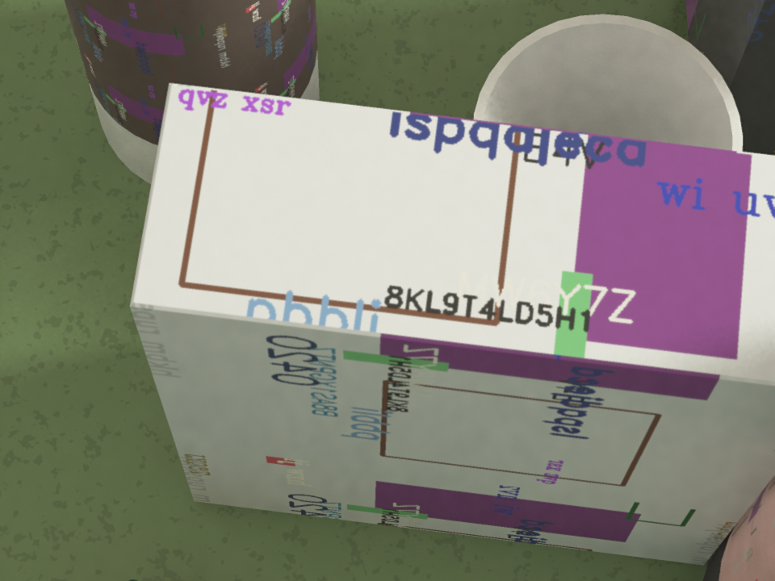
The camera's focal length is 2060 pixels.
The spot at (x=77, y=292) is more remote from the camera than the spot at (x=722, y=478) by 13.0 cm.
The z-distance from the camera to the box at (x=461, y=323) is 47.3 cm.
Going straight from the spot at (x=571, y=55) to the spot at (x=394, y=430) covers 15.3 cm.
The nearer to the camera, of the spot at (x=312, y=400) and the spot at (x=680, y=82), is the spot at (x=312, y=400).
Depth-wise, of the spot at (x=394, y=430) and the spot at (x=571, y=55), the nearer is the spot at (x=394, y=430).
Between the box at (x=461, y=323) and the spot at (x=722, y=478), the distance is 11.5 cm.
